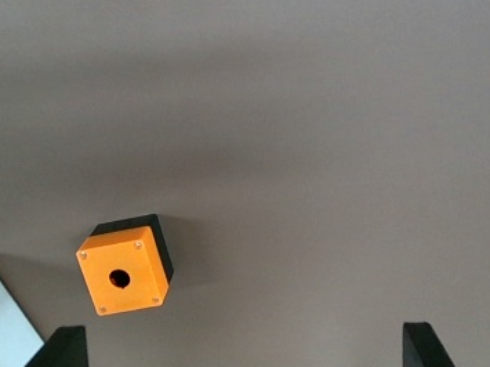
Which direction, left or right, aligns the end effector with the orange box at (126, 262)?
Left.

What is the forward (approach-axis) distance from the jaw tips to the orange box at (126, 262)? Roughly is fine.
0.37 meters.

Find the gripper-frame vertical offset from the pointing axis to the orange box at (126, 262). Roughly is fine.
Down 0.11 meters.

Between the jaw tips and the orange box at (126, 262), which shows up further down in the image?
The jaw tips.

